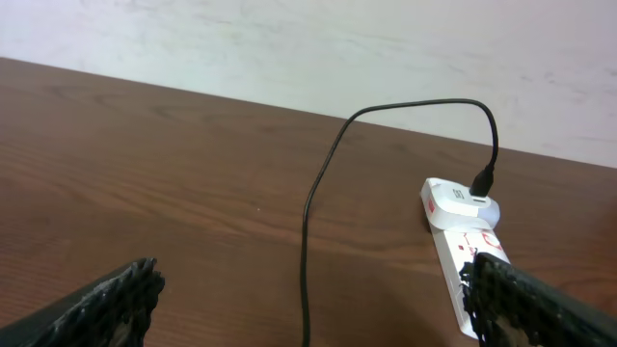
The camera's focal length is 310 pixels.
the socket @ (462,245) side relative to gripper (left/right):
Right.
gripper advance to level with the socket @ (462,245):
17.7 centimetres.
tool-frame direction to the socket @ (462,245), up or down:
Down.
